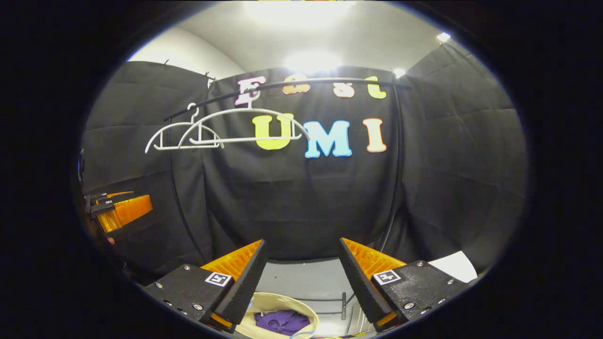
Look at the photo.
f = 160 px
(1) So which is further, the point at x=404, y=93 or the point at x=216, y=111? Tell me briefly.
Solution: The point at x=216, y=111 is further.
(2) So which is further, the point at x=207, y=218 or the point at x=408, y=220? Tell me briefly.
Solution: The point at x=207, y=218 is further.
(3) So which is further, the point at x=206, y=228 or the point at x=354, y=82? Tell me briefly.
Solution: The point at x=206, y=228 is further.
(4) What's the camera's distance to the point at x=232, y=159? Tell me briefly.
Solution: Roughly 1.101 metres from the viewpoint.
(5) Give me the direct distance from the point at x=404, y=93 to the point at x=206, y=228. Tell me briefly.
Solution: Roughly 2.081 metres in a straight line.
